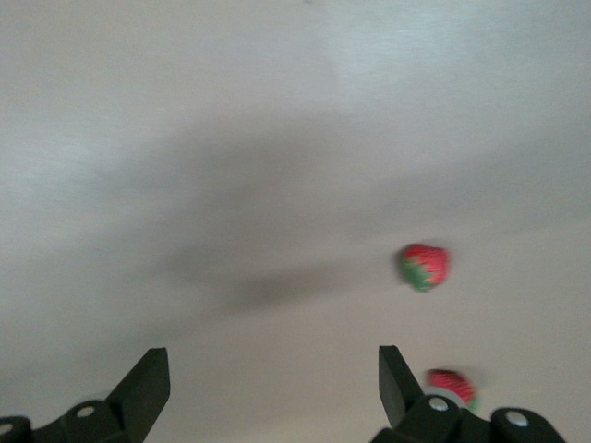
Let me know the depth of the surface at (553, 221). 253 millimeters.
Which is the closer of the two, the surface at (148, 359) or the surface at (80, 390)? The surface at (148, 359).
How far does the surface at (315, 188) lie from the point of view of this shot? 252 millimeters.
